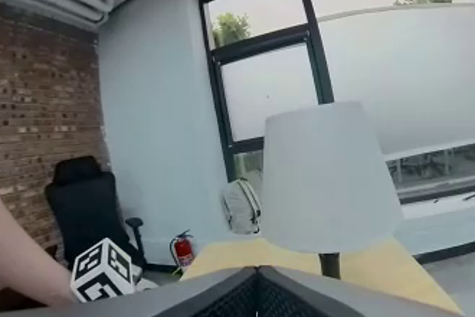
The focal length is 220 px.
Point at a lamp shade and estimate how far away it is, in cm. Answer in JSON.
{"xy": [330, 198], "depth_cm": 23.6}
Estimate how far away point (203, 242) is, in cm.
175.7
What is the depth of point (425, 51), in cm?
142.0
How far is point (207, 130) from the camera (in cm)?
170.2
